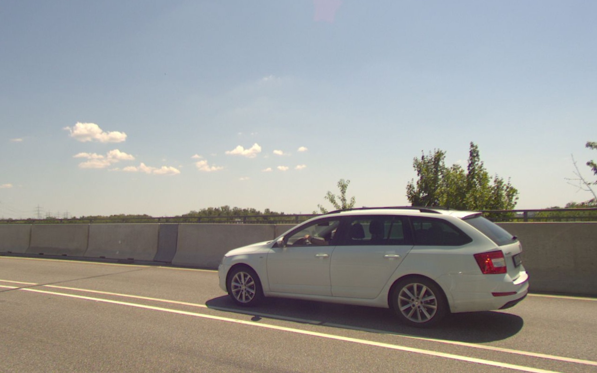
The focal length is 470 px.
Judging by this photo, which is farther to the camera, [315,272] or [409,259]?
[315,272]

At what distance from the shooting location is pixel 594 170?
43.5 feet

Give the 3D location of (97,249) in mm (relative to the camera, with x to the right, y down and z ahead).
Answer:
(-6801, 2041, 15167)

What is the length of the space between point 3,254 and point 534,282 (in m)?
18.8

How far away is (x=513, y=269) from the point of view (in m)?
5.38

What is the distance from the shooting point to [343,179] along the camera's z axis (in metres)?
16.9

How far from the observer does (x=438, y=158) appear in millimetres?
14534

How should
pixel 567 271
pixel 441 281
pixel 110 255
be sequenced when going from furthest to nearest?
pixel 110 255 → pixel 441 281 → pixel 567 271

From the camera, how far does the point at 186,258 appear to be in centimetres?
1294

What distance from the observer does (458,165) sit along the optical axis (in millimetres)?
14148

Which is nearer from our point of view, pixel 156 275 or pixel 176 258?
pixel 156 275

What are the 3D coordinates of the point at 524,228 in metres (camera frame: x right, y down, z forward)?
(2.47, 0.45, 5.46)

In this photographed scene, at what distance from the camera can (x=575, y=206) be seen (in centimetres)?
1088

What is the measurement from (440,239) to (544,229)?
3.48 ft

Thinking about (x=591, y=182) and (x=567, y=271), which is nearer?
(x=567, y=271)

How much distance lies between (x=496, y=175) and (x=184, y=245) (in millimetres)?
9270

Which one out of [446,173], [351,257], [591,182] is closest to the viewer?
[351,257]

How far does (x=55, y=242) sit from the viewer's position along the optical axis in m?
16.3

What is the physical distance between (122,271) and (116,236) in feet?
10.2

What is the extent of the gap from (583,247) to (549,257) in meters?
0.35

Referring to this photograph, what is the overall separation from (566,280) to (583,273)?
0.21 m

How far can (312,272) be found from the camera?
6562 millimetres

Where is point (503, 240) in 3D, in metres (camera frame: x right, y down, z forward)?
(2.25, 0.59, 5.48)
